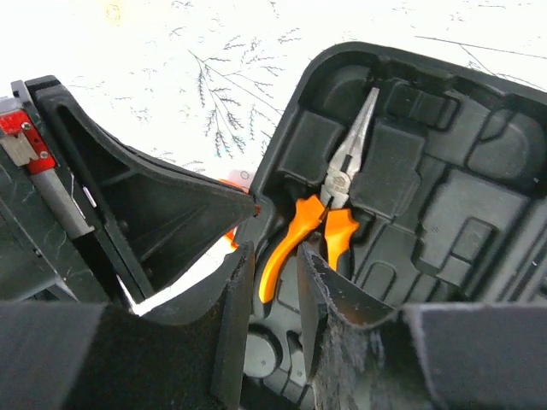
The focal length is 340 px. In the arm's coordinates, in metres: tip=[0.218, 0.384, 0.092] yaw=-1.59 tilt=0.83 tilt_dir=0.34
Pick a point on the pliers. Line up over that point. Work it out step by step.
Pliers: at (312, 209)
Where the gripper would land: (311, 228)
Gap right in the image ~ 0.001 m
Gap up in the image ~ 0.012 m
Image right, in the arm's axes = (cos(yaw), sin(yaw)) = (cos(-1.59), sin(-1.59)) = (-0.019, -1.000)
Image up, in the arm's axes = (-sin(yaw), cos(yaw)) = (1.000, -0.019)
Move = gap right * image right + gap up * image up = 0.001 * (-0.019, -1.000) + 0.012 * (1.000, -0.019) = (0.012, -0.001) m
New position = tip + move = (0.218, 0.384) + (0.012, -0.001) = (0.230, 0.383) m
Length of the move = sqrt(0.012**2 + (-0.001)**2) = 0.012 m
Lined up before the move (within 0.02 m)? 0.012 < 0.02, so yes
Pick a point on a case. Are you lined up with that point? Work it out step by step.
Case: at (449, 188)
Where the gripper would land: (311, 228)
Gap right in the image ~ 0.076 m
Gap up in the image ~ 0.026 m
Image right, in the arm's axes = (cos(yaw), sin(yaw)) = (cos(-1.59), sin(-1.59)) = (-0.019, -1.000)
Image up, in the arm's axes = (-sin(yaw), cos(yaw)) = (1.000, -0.019)
Move = gap right * image right + gap up * image up = 0.076 * (-0.019, -1.000) + 0.026 * (1.000, -0.019) = (0.025, -0.076) m
New position = tip + move = (0.218, 0.384) + (0.025, -0.076) = (0.243, 0.308) m
Length of the move = sqrt(0.025**2 + (-0.076)**2) = 0.080 m
Lined up (within 0.02 m)? 0.080 >= 0.02, so no
